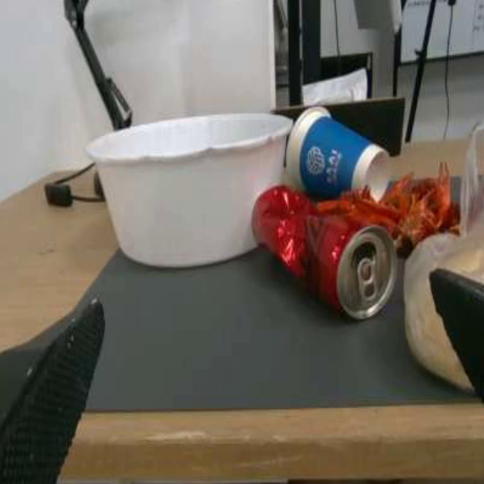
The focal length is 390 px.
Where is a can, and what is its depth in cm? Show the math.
Location: (351, 273)
Edges: (310, 267), (396, 268)
Size in the image = sqrt((396 - 310)**2 + (268 - 267)**2) = 86 px
Actual size ~ 6.3 cm
Distance = focal length * actual size / size in the image = 390 * 6.3 / 86 = 28.6 cm
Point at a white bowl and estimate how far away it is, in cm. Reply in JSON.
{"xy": [184, 180], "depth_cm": 35.0}
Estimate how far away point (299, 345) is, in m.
0.271
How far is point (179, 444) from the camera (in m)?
0.212
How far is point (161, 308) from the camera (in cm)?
33.2
